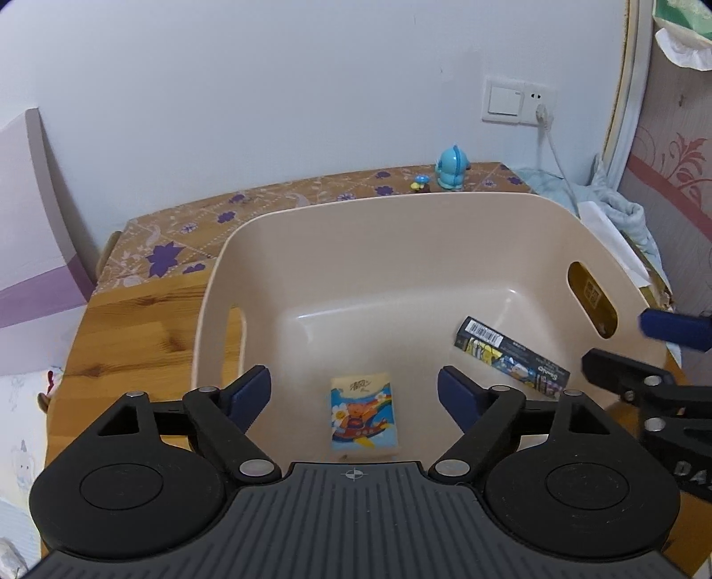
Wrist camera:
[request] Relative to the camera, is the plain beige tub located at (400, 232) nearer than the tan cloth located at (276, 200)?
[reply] Yep.
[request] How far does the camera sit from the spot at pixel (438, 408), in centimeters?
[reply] 25.5 cm.
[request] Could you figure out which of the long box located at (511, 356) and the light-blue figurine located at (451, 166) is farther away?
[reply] The light-blue figurine.
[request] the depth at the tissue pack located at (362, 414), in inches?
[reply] 9.1 in.
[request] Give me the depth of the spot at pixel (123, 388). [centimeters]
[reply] 27.2 cm.
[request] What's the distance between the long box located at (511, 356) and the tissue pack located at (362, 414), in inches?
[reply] 5.3 in.
